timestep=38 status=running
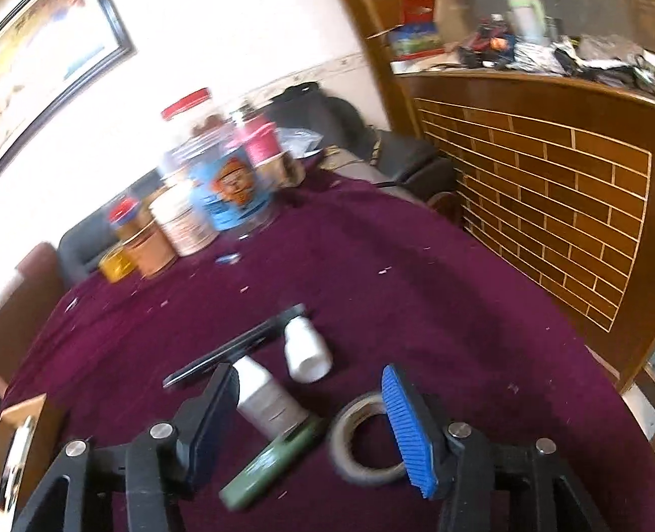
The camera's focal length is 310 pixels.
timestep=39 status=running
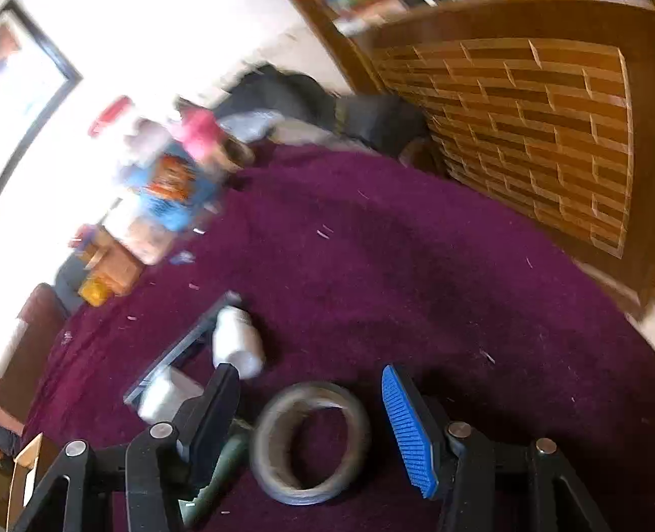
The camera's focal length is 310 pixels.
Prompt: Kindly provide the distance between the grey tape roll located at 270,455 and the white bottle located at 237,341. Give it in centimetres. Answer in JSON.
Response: {"value_cm": 7.4}

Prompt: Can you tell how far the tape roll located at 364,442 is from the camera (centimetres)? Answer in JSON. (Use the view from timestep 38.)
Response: {"value_cm": 16.6}

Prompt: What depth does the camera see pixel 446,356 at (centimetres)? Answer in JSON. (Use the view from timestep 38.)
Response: {"value_cm": 19.5}

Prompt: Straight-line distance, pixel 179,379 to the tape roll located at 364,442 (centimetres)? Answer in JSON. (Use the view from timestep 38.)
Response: {"value_cm": 17.8}

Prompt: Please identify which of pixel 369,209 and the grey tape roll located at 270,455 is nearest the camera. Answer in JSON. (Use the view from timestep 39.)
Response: {"value": "grey tape roll located at 270,455"}

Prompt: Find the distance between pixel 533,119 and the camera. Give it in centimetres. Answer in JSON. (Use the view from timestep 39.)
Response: {"value_cm": 56.0}

